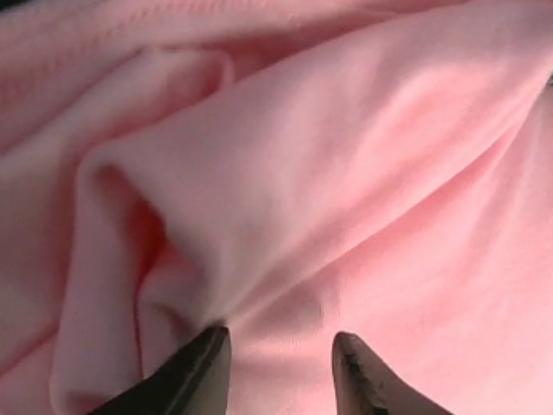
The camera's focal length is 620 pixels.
Of pixel (x=235, y=406) and pixel (x=385, y=382), which one is farther from the camera?
A: pixel (x=385, y=382)
B: pixel (x=235, y=406)

B: pixel (x=235, y=406)

How far is pixel (x=528, y=70) from pixel (x=415, y=174)?
A: 1.5 inches
B: 0.7 inches
C: 1.0 inches
D: 0.5 inches

A: 1.5 inches

Length of the straight line joining pixel (x=493, y=115) and pixel (x=428, y=15)?
A: 1.6 inches
B: 1.1 inches

B: 1.1 inches

